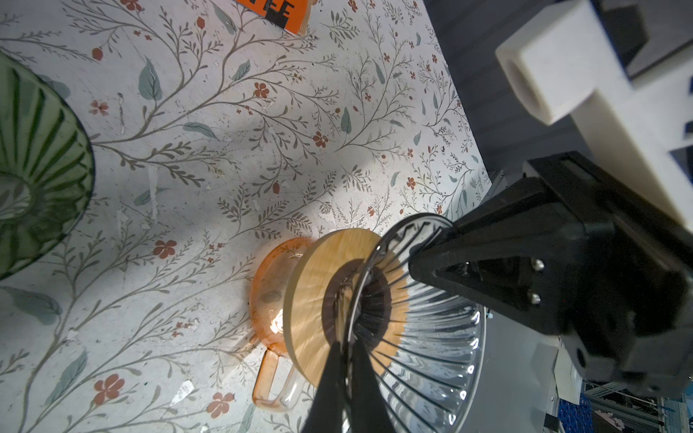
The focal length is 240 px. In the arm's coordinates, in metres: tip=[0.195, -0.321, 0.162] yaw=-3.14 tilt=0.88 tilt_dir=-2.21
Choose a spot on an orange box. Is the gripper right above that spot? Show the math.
Orange box: pixel (287, 20)
Where the gripper would land: (287, 330)
Error right in the image ≈ 0.017 m
Error up in the image ≈ 0.276 m
Image right, in the arm's axes = (cos(yaw), sin(yaw)) = (cos(-3.14), sin(-3.14)) = (-1.000, -0.002)
Image up, in the arm's axes = (-sin(yaw), cos(yaw)) = (0.002, -1.000)
Move = error right × image right + error up × image up = 0.017 × (-1.000, -0.002) + 0.276 × (0.002, -1.000) = (-0.016, -0.276) m
Goal = tip + move = (0.195, -0.321) + (-0.016, -0.276) = (0.179, -0.597) m
Distance to move = √((-0.016)² + (-0.276)²) = 0.276 m
Lined up (within 0.02 m)? 0.276 ≥ 0.02, so no
